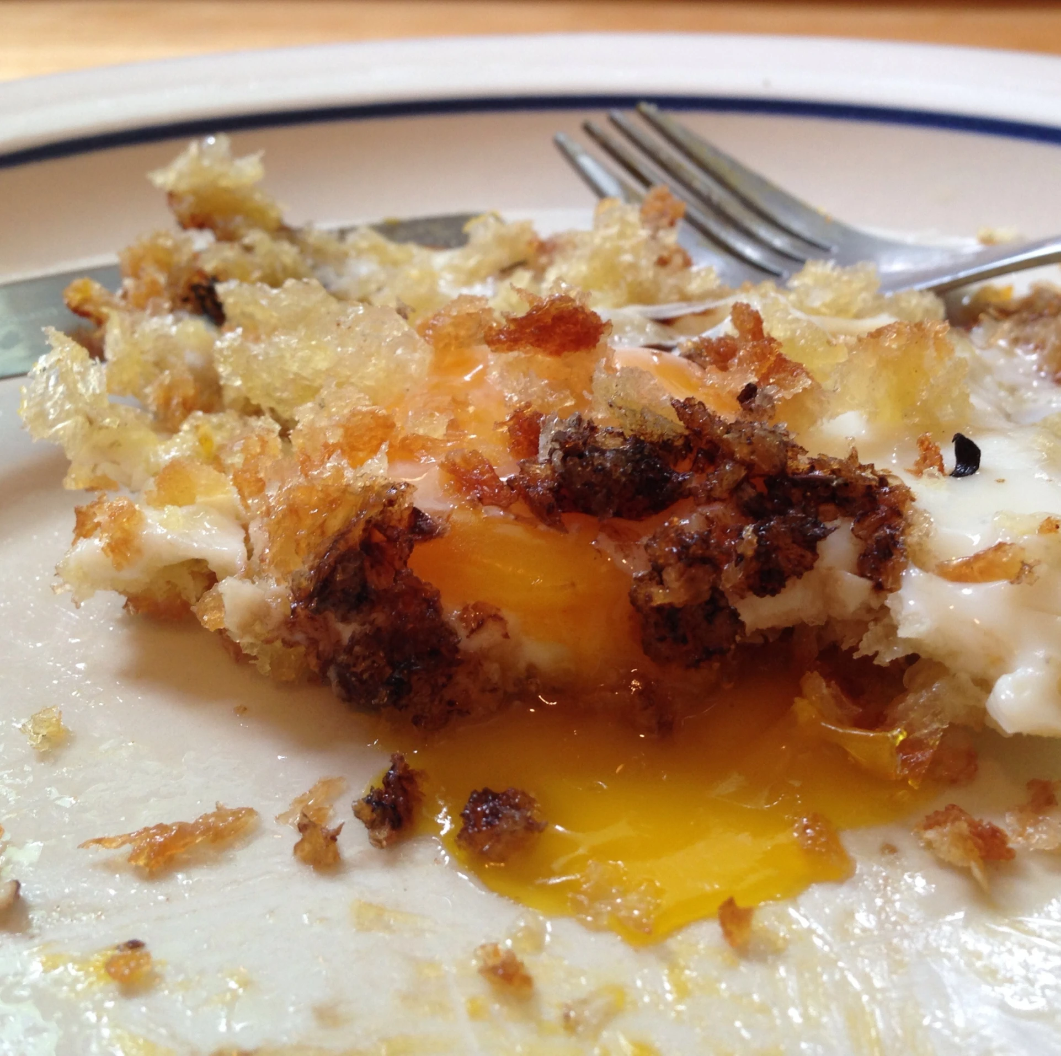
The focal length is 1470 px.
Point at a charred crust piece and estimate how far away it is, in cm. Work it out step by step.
Position in the image: (753, 530)
Endpoints: (634, 604), (870, 466)
Size in the image = √((870 − 634)² + (604 − 466)²) = 273 px
Physical size ≈ 2.7 cm
Depth = focal length × physical size ÷ size in the image = 1470 × 2.7 ÷ 273 = 14.5 cm
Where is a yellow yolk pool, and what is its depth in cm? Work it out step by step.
Position in the image: (659, 806)
Endpoints: (426, 806), (926, 797)
Size in the image = √((926 − 426)² + (806 − 797)²) = 500 px
Physical size ≈ 4.9 cm
Depth = focal length × physical size ÷ size in the image = 1470 × 4.9 ÷ 500 = 14.4 cm
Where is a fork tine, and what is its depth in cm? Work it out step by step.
Position in the image: (748, 183)
Endpoints: (638, 107), (837, 243)
Size in the image = √((837 − 638)² + (243 − 107)²) = 241 px
Physical size ≈ 3.6 cm
Depth = focal length × physical size ÷ size in the image = 1470 × 3.6 ÷ 241 = 22.0 cm
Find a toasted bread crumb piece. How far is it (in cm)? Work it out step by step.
Position in the image: (179, 836)
Endpoints: (79, 845), (257, 815)
Size in the image = √((257 − 79)² + (845 − 815)²) = 181 px
Physical size ≈ 1.7 cm
Depth = focal length × physical size ÷ size in the image = 1470 × 1.7 ÷ 181 = 13.8 cm
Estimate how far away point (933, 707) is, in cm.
14.7
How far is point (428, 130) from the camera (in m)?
0.245
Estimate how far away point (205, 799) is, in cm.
14.6
